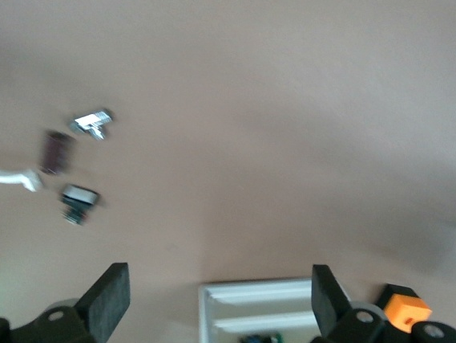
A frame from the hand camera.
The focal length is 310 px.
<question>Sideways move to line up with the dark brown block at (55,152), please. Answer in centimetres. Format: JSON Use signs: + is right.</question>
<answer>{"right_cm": -26.8}</answer>
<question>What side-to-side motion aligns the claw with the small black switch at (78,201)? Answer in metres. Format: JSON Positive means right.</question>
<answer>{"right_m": -0.247}</answer>
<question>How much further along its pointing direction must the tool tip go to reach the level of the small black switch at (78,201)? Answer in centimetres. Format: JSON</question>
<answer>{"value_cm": 32.8}</answer>
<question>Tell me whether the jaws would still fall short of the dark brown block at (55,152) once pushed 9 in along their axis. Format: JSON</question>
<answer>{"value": true}</answer>
